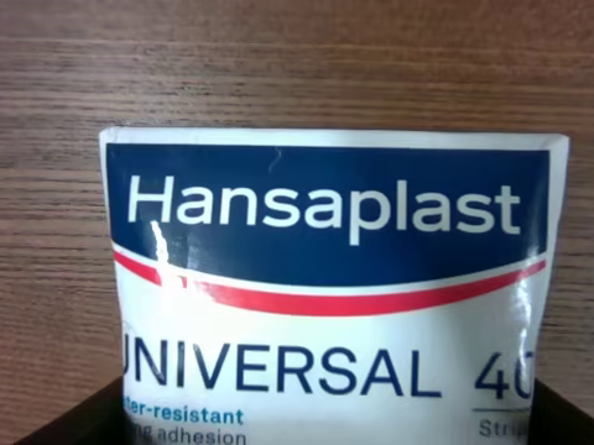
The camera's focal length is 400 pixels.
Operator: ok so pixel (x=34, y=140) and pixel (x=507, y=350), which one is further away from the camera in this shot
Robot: Looks like pixel (x=34, y=140).
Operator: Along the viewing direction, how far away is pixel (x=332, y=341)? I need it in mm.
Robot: It's about 61 mm away.
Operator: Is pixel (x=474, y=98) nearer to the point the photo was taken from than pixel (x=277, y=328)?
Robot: nope
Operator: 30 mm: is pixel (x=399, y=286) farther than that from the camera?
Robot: yep
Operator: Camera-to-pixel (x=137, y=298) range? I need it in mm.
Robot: Its depth is about 66 mm.
